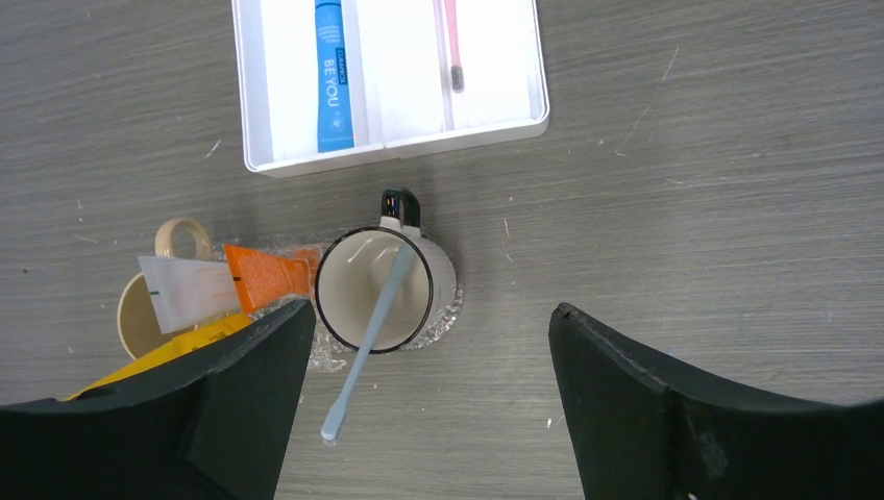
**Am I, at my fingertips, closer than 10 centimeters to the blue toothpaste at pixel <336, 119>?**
No.

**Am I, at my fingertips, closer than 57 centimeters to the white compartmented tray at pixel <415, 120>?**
Yes.

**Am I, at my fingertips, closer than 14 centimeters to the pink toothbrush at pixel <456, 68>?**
No.

